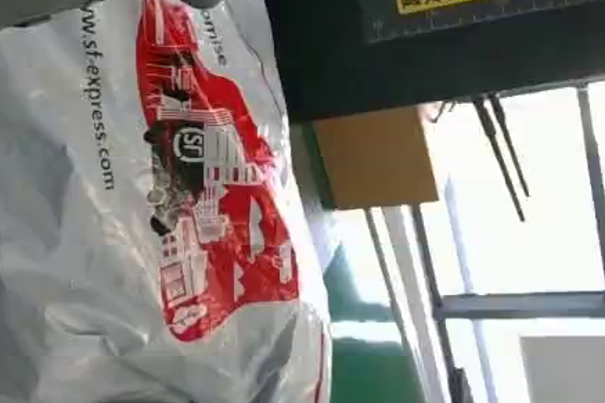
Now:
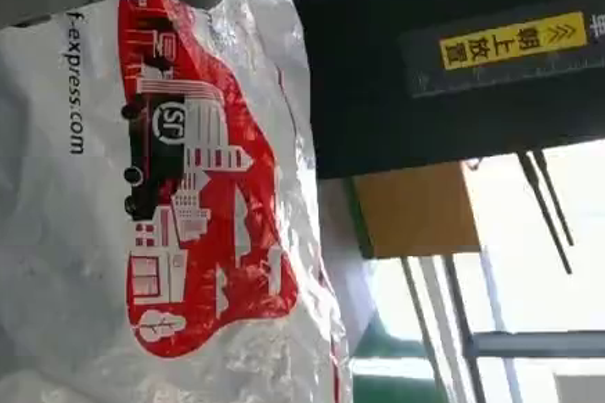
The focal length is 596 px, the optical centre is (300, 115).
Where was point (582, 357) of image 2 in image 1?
[545, 318]
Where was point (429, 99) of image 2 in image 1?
[385, 43]
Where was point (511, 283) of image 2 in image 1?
[480, 247]
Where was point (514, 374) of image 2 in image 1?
[481, 336]
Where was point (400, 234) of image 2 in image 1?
[362, 185]
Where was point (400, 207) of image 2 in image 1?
[362, 157]
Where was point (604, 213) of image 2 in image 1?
[570, 179]
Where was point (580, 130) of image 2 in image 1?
[529, 73]
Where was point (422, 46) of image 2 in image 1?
out of view
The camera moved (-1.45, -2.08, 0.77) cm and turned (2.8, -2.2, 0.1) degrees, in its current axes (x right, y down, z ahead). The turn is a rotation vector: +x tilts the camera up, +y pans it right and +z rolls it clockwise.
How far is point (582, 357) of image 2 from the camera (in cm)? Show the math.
Same point in image 1: (545, 318)
Lens distortion: small
With the camera's turn undone = (545, 318) rotated by (-2.8, 2.2, -0.1) degrees = (577, 354)
Disparity in x = 577 − 582 = -5 px, too small to triangulate
Depth ≈ 314.2 cm
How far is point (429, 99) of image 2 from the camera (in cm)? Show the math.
Same point in image 1: (385, 43)
Lens distortion: small
With the camera's turn undone = (385, 43) rotated by (-2.8, 2.2, -0.1) degrees = (408, 72)
Disparity in y = 72 − 99 = -27 px
Pixels from centre = 72 − 115 = -43 px
Depth = (focal length × move down − pixels from centre × move ahead) / disparity = (596 × (-2.08) − (-43) × 0.77) / (-27) = (-1239.68 − (-33.11)) / (-27) = -1206.57 / (-27) = 44.7 cm
